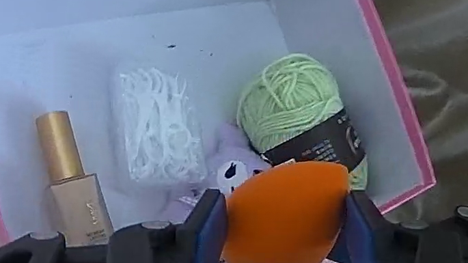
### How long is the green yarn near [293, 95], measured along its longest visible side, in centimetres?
7.9 centimetres

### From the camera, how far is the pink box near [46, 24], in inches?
13.6 inches

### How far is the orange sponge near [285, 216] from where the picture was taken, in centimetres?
14.7 centimetres

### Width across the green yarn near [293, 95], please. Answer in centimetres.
5.3 centimetres

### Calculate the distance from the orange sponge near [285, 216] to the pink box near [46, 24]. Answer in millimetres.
276 millimetres

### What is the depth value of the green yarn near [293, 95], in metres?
0.365 metres

